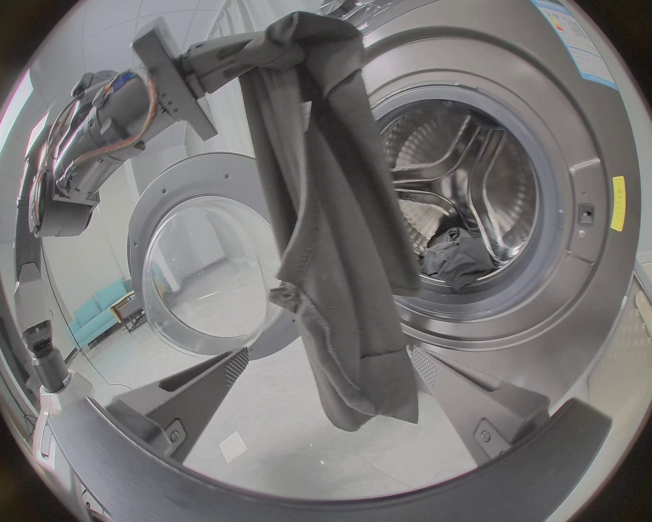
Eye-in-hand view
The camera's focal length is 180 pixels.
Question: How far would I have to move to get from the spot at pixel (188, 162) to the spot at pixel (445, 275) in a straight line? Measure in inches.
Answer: 20.3 in

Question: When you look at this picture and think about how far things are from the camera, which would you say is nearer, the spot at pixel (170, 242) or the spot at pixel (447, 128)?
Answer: the spot at pixel (170, 242)

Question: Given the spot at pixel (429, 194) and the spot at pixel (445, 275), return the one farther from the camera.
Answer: the spot at pixel (429, 194)

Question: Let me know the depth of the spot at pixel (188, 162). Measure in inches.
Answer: 9.5 in

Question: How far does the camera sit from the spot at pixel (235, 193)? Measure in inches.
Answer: 10.8 in

